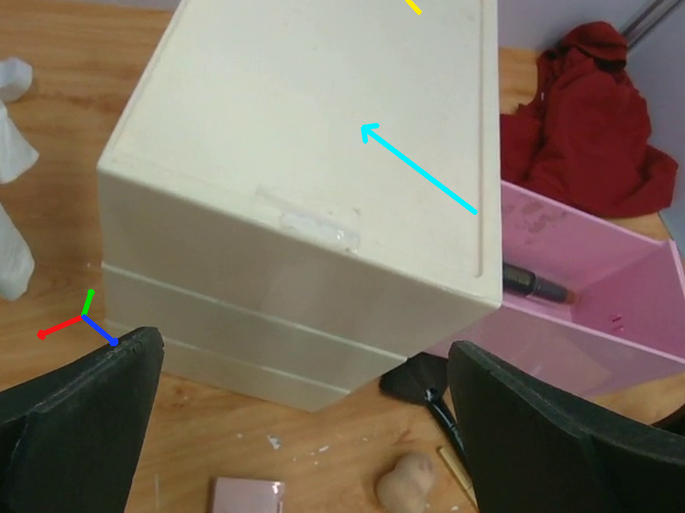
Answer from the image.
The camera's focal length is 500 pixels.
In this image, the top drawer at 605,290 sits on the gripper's right.
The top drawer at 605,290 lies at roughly 30.6 centimetres from the camera.
